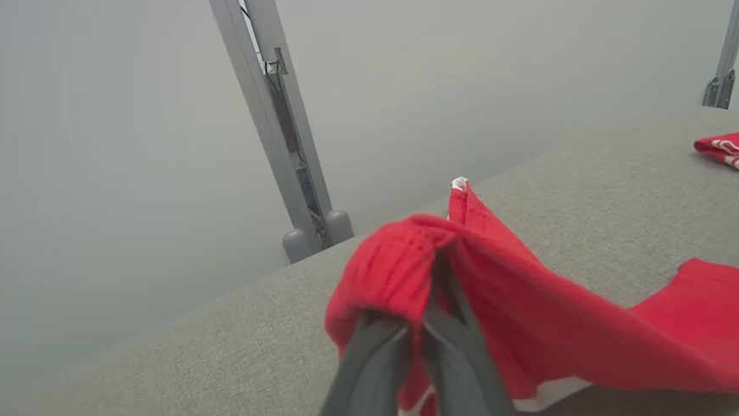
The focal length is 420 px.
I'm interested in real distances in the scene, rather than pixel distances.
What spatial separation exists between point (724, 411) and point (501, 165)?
638 millimetres

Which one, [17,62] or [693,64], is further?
[693,64]

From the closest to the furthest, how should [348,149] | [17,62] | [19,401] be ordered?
[19,401], [17,62], [348,149]

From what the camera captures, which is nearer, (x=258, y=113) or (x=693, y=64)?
(x=258, y=113)

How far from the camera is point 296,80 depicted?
0.59 meters

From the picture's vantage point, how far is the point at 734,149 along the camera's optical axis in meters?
0.36

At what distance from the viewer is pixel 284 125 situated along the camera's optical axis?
61.4 cm

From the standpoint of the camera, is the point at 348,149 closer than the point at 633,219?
No

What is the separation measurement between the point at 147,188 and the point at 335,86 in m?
0.28

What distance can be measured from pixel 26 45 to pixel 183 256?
299mm

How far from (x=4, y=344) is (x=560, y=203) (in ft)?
2.35

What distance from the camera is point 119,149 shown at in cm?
54.0

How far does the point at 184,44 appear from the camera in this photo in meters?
0.52

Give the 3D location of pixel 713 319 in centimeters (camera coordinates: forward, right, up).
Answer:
(22.4, 20.8, -6.8)

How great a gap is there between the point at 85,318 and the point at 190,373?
15.88 inches

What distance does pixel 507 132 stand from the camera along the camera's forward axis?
76.7cm

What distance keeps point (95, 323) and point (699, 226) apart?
0.73 metres

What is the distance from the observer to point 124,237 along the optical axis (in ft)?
1.92

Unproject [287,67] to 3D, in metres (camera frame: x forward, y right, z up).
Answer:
(0.584, -0.107, 0.185)

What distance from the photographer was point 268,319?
1.107ft

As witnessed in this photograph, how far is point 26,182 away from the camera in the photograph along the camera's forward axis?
1.695ft

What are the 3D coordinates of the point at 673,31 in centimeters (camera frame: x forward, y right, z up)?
(80.2, 62.4, 36.8)

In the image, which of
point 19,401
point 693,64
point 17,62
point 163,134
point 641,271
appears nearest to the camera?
point 641,271
